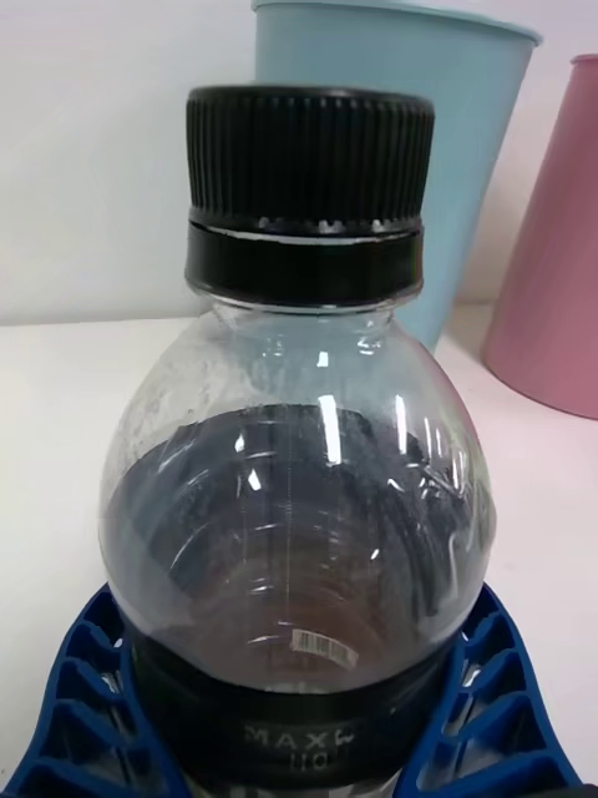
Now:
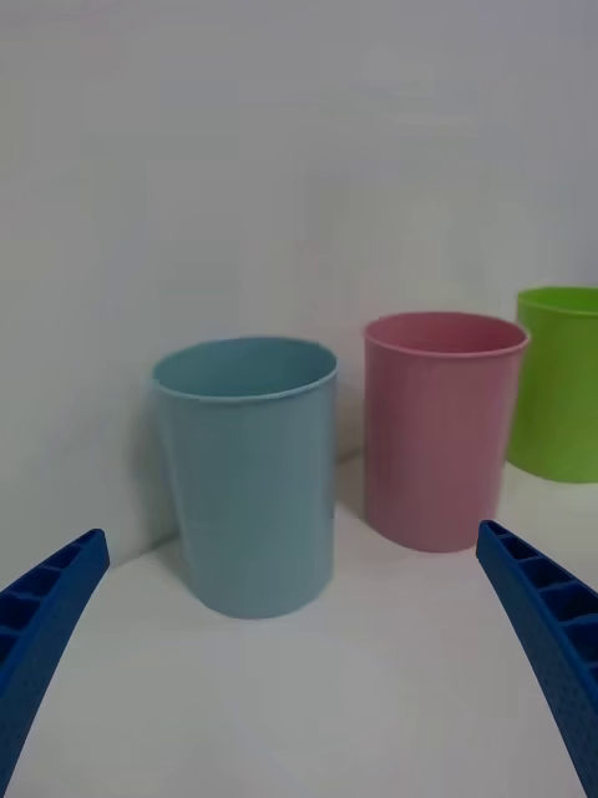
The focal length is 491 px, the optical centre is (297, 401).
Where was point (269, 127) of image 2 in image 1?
out of view
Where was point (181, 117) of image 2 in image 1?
out of view
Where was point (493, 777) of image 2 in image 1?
out of view
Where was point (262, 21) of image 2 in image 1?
out of view
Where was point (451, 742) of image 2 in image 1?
[543, 613]
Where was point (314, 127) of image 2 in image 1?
out of view
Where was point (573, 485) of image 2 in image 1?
out of view
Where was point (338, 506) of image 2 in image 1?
[448, 340]
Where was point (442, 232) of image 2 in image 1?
out of view
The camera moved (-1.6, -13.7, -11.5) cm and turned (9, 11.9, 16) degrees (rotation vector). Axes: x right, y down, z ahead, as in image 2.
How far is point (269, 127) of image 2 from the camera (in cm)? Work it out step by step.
Match in image 1: out of view, so can't triangulate
Estimated depth ≈ 48.2 cm
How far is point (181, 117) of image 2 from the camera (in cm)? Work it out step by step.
Match in image 1: out of view, so can't triangulate
Estimated depth ≈ 43.1 cm
